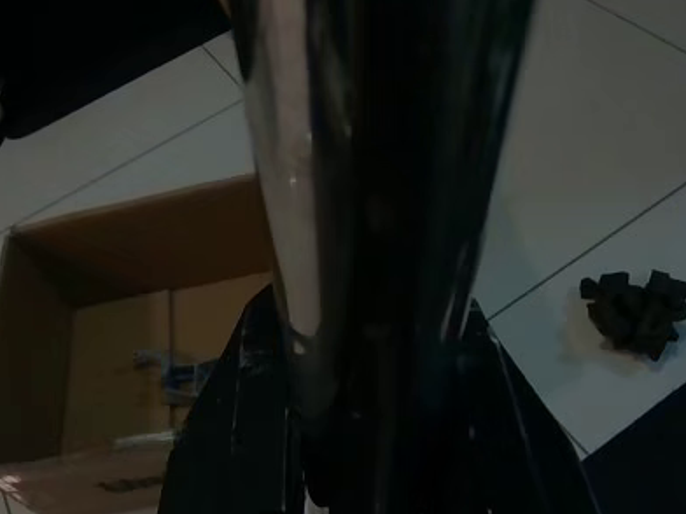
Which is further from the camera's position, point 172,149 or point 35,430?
point 172,149

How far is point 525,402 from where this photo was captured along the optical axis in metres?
0.074

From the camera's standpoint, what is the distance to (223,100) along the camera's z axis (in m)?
1.066

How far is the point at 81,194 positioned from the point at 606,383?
0.737 metres

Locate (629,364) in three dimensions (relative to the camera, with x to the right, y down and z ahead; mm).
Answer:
(294, 110, 742)

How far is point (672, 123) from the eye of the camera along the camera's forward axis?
901 mm

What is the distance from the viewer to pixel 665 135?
89.2 cm

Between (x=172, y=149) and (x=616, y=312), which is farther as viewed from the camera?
(x=172, y=149)

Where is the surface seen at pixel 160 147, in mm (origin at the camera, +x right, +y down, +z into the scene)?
(-279, -166, 1028)

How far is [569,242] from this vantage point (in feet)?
2.730

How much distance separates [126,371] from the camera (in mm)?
815

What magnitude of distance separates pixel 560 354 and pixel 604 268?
0.121m

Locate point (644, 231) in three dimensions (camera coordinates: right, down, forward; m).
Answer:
(0.348, -0.031, 0.824)

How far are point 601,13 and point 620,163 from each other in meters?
0.290

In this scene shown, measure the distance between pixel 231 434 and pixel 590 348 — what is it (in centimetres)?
74.6

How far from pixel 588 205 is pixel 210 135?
1.767 feet

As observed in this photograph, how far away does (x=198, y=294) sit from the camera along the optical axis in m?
0.862

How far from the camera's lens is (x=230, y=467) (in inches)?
2.57

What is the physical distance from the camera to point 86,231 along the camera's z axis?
76.9 cm

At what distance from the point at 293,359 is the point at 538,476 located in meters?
0.026
